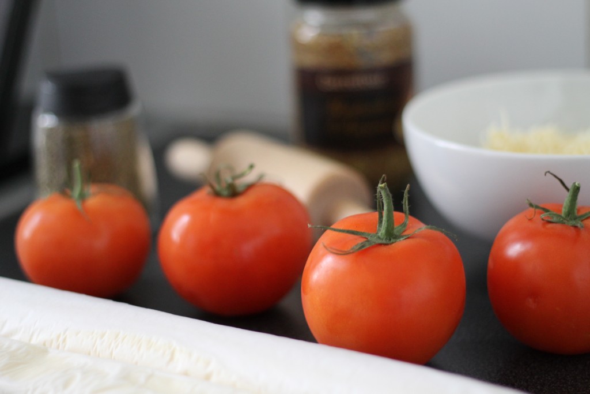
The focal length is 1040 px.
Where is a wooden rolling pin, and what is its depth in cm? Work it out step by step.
Location: (280, 169)
Edges: (170, 144), (372, 197)
Size in the image = sqrt((372 - 170)^2 + (197 - 144)^2) = 209 px
Actual size: about 13.1 cm
Depth = focal length * actual size / size in the image = 1040 * 13.1 / 209 = 65.2 cm
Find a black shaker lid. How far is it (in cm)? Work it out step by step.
Location: (84, 92)
Edges: (39, 95), (128, 88)
Size in the image = sqrt((128 - 39)^2 + (95 - 88)^2) = 89 px
Actual size: about 5.3 cm
Depth = focal length * actual size / size in the image = 1040 * 5.3 / 89 = 61.9 cm
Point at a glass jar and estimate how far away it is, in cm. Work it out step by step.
Location: (91, 134)
Edges: (45, 75), (155, 214)
Size in the image = sqrt((155 - 45)^2 + (214 - 75)^2) = 177 px
Actual size: about 10.6 cm
Depth = focal length * actual size / size in the image = 1040 * 10.6 / 177 = 62.3 cm
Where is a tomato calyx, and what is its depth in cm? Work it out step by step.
Location: (383, 224)
Edges: (326, 248), (409, 211)
Size in the image = sqrt((409 - 326)^2 + (248 - 211)^2) = 91 px
Actual size: about 3.9 cm
Depth = focal length * actual size / size in the image = 1040 * 3.9 / 91 = 44.6 cm
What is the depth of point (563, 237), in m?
0.46
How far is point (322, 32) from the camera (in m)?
0.66
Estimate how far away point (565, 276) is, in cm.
45.3
